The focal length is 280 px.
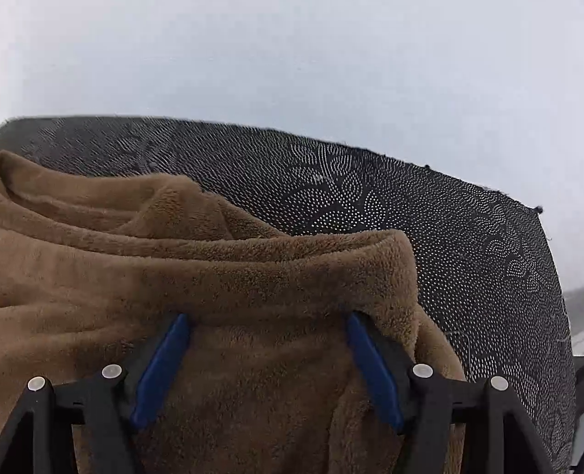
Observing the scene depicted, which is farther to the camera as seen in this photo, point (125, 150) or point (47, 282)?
point (125, 150)

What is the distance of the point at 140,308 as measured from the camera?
0.114m

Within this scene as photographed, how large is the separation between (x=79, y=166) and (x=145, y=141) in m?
0.085

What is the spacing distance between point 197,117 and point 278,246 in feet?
0.787

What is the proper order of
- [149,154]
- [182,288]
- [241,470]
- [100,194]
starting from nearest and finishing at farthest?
[241,470], [182,288], [100,194], [149,154]

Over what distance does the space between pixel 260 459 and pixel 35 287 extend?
0.155 m

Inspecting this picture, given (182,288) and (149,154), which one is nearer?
(182,288)

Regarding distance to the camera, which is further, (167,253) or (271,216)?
(271,216)

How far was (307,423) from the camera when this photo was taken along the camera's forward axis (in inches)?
3.81

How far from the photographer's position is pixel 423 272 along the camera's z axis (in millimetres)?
192

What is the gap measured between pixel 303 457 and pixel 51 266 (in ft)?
0.545

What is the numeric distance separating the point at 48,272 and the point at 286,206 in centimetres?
17.4

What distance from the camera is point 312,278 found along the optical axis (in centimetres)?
11.3

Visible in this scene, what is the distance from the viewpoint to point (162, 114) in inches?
11.45

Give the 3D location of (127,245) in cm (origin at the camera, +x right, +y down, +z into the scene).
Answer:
(-8.3, 0.5, 12.6)

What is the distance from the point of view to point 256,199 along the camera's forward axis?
218 mm

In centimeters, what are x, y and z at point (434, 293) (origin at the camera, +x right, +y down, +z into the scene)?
(10.3, 4.1, 18.3)

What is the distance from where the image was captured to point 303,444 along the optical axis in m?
0.091

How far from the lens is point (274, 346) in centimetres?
11.5

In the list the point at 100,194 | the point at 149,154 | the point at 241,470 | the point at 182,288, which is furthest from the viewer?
the point at 149,154

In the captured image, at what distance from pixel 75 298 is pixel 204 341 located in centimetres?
7.6

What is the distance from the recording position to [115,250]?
12.6 cm

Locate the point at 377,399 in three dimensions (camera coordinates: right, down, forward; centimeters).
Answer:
(2.9, 5.2, 7.7)
